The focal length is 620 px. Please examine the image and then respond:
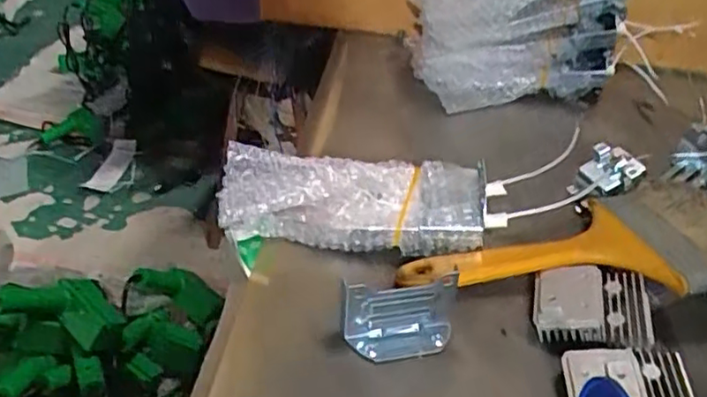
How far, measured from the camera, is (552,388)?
304 mm

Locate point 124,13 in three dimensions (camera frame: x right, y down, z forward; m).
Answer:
(-0.494, -0.400, 1.346)

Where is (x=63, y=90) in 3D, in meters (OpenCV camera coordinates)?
(-0.799, -0.298, 1.716)

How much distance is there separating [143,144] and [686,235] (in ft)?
5.118

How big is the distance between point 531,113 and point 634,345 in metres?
0.283

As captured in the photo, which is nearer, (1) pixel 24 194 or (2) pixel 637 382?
(2) pixel 637 382

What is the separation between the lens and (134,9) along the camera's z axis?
50.61 inches

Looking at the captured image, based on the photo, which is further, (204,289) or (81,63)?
(81,63)

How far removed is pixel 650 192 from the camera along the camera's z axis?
396 mm

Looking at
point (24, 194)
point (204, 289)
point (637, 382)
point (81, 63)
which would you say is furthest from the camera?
point (81, 63)

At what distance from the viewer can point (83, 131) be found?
1569 millimetres

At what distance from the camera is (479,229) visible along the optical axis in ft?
1.142

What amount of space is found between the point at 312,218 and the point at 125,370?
2.138ft

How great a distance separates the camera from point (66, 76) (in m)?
1.664

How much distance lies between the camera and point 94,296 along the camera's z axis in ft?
2.812

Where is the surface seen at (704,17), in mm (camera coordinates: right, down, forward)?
(306, -158, 543)

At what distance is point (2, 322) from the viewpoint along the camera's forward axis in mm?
837

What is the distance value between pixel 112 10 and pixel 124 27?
0.061 metres

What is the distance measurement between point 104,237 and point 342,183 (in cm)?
118.5

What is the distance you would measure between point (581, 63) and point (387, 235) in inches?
10.97

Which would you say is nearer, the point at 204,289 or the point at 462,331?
the point at 462,331

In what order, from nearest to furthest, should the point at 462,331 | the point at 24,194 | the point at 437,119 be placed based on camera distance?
the point at 462,331 < the point at 437,119 < the point at 24,194

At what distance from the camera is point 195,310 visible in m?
0.999
